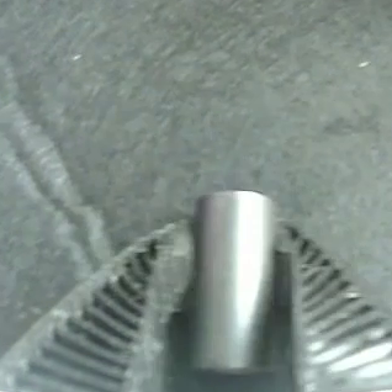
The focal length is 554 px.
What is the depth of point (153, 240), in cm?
11.2
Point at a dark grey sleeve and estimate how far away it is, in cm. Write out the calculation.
Pixel: (233, 296)
Edges: (234, 372), (235, 191)
Apparent size = √((235 − 234)² + (372 − 191)²) = 181 px
True size ≈ 3.3 cm
Distance = focal length × true size / apparent size = 554 × 3.3 / 181 = 10.1 cm
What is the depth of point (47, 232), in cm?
11.7
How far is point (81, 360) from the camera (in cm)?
8.8
